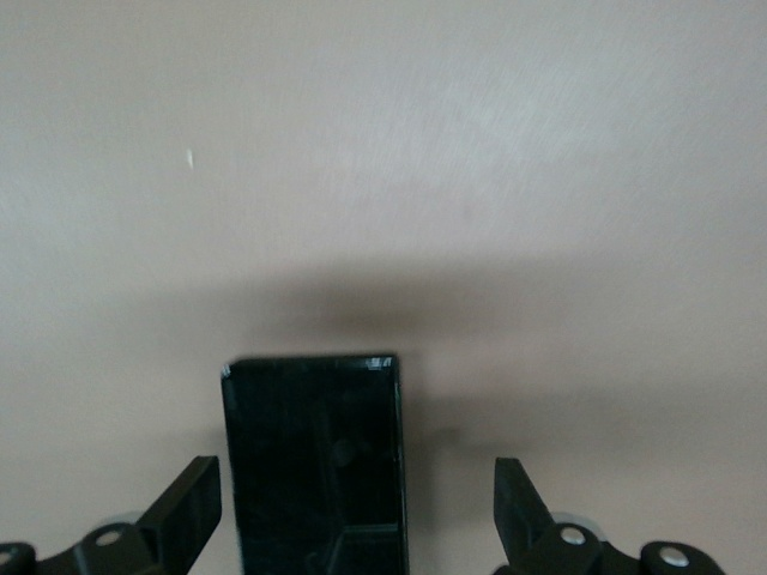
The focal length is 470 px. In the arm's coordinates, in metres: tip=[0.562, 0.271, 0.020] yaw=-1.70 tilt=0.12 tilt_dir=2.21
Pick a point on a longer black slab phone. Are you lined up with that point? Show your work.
Longer black slab phone: at (314, 460)
Going straight down, the gripper lands at: (362, 450)
Error right in the picture: about -0.019 m
Error up in the picture: about -0.004 m
Picture right, in the arm's axes = (cos(yaw), sin(yaw)) = (cos(-1.70), sin(-1.70)) = (-0.129, -0.992)
Picture up, in the arm's axes = (-sin(yaw), cos(yaw)) = (0.992, -0.129)
Move = error right * picture right + error up * picture up = -0.019 * (-0.129, -0.992) + (-0.004) * (0.992, -0.129) = (-0.002, 0.019) m
Goal = tip + move = (0.562, 0.271) + (-0.002, 0.019) = (0.560, 0.290) m
Length of the move = sqrt((-0.002)^2 + 0.019^2) = 0.019 m
Lined up (within 0.02 m)? 0.019 < 0.02, so yes
